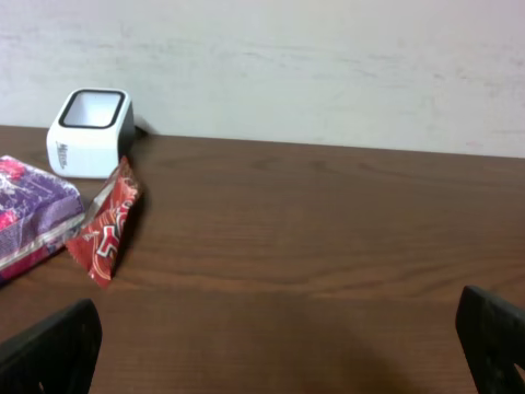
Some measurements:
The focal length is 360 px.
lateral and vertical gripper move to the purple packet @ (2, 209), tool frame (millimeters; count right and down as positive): [-232, 66]
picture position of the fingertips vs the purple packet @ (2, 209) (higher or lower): lower
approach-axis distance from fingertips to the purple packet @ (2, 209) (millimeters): 197
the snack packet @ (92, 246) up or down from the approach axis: down
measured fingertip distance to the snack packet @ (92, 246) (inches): 10.8
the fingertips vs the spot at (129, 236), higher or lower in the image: lower
